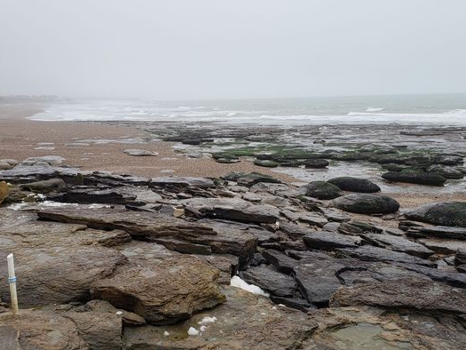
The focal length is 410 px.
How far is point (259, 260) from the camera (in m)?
6.67
